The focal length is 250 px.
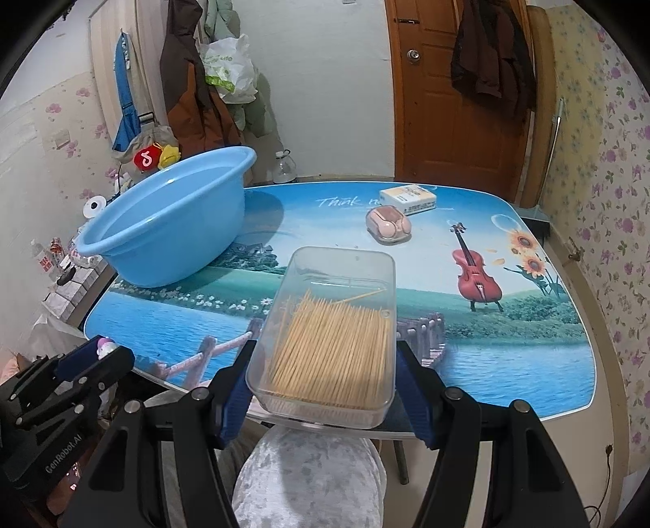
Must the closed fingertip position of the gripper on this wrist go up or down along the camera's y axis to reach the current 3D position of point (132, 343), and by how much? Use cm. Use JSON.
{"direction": "down", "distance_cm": 2.9}

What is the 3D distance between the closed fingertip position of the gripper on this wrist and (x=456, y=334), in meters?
0.106

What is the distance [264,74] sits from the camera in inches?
43.08

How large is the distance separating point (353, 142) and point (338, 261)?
150.0 centimetres

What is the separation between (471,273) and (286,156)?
1454mm

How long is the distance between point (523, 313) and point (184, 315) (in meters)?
0.315

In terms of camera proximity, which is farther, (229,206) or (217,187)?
(229,206)

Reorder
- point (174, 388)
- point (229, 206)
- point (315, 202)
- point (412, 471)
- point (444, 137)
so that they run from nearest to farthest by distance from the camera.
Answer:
point (174, 388), point (229, 206), point (315, 202), point (412, 471), point (444, 137)

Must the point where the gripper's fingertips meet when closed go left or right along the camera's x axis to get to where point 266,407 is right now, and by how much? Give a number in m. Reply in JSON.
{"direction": "left", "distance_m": 0.029}

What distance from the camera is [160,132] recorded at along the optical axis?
2.368 ft

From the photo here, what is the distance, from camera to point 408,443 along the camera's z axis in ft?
1.770

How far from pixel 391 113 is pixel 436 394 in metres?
1.536

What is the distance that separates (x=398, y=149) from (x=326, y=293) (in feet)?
4.948

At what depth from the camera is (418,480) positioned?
1.492 feet

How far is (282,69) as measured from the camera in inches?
41.93

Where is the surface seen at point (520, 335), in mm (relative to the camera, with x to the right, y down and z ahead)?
(160, 46, 154)

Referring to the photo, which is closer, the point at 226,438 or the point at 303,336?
the point at 226,438

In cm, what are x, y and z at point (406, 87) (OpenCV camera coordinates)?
(45.4, -107.1, 103.4)

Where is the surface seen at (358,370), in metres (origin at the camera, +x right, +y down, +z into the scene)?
(0.014, 0.039, 0.102)

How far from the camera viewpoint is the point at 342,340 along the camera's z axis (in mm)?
113

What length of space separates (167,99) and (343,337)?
116.1 cm

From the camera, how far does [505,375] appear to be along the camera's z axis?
0.441ft

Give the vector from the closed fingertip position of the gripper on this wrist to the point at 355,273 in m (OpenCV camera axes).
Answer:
(0.015, -0.040, 0.003)

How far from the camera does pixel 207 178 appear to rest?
33.3 centimetres

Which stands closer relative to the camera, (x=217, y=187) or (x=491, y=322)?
(x=491, y=322)

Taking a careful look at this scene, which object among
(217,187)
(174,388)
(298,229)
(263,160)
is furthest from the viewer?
(263,160)

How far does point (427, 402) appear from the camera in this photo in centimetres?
7.0
